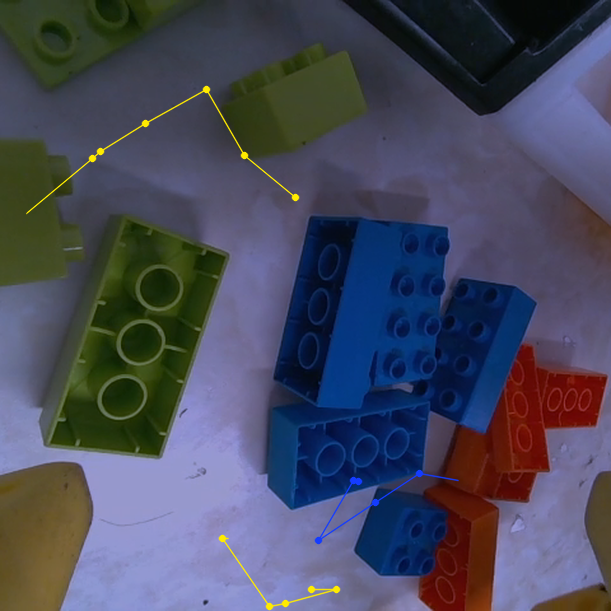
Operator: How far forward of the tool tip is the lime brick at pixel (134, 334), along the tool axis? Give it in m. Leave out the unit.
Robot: 0.056
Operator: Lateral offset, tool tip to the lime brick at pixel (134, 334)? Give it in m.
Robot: left by 0.059
